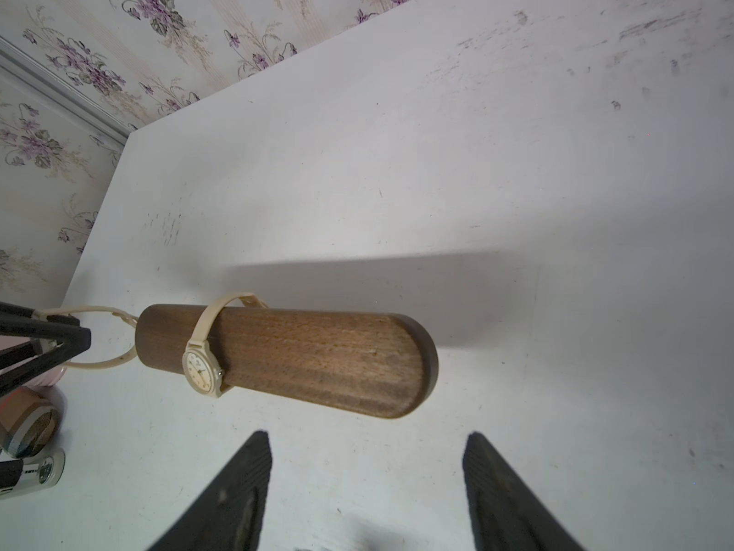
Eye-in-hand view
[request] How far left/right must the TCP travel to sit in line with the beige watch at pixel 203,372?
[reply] left: 10.8 cm
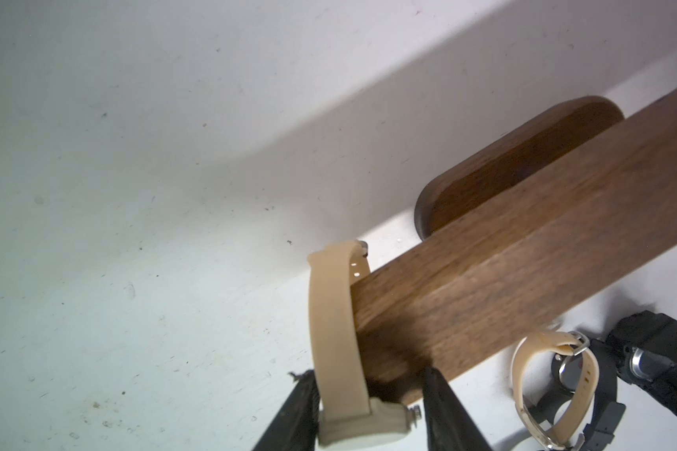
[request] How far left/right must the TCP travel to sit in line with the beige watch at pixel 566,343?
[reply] right: 13.1 cm
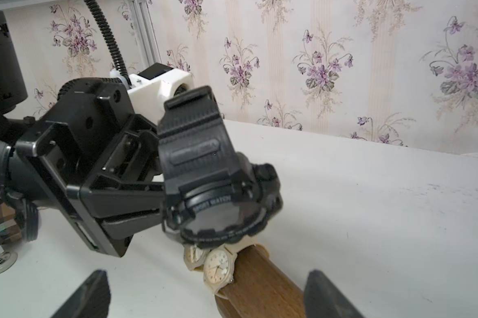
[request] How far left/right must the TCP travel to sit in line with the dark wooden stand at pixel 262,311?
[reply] right: 4.9 cm
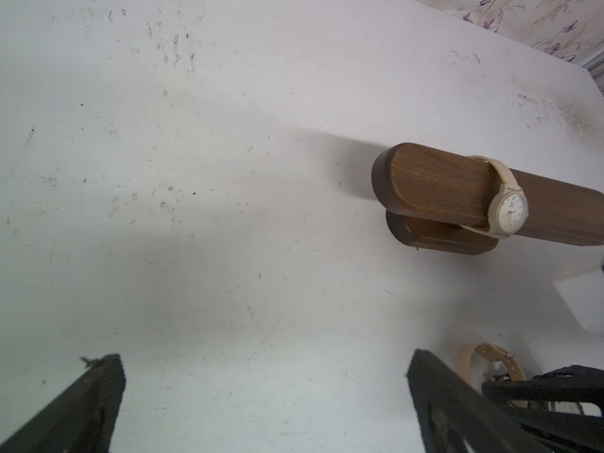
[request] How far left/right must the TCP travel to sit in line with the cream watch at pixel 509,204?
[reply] right: 18.1 cm
